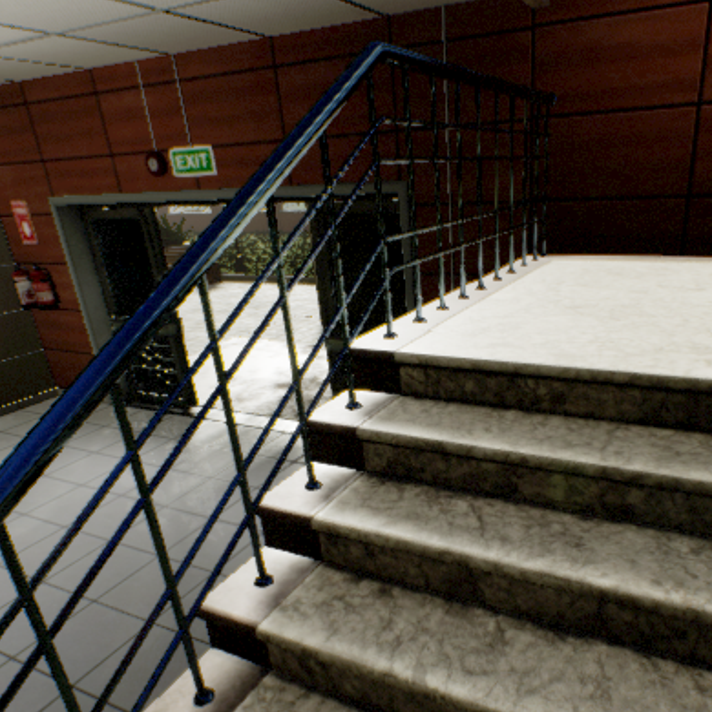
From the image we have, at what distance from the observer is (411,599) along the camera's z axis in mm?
1576

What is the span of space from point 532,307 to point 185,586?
277cm

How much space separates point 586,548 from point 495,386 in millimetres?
673

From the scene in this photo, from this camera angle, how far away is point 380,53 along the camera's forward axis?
205cm

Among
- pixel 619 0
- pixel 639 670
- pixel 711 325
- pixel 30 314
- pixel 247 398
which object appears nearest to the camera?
pixel 639 670

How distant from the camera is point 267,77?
16.2 feet

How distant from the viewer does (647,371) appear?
1661 millimetres

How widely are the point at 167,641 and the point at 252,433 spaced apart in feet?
9.47

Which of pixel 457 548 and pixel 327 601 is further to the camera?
pixel 327 601

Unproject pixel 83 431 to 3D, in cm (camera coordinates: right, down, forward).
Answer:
(-281, 85, 657)

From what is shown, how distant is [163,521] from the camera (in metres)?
4.56

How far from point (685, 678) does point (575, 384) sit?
896 mm

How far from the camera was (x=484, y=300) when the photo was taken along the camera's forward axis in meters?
2.81

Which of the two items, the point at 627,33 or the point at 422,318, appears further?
the point at 627,33

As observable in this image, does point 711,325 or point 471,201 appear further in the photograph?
point 471,201

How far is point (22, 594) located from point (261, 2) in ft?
12.1

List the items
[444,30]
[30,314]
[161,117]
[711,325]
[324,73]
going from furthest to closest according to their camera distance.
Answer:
[30,314] → [161,117] → [324,73] → [444,30] → [711,325]

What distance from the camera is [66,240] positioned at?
6.82 metres

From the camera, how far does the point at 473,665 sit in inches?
51.8

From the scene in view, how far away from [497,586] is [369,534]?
389 millimetres

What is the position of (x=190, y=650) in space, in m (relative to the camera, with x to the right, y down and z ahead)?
(-0.42, 0.77, 1.50)

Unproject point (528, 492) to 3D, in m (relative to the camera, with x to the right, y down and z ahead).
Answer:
(0.53, 0.41, 1.67)

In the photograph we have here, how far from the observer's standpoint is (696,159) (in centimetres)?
344
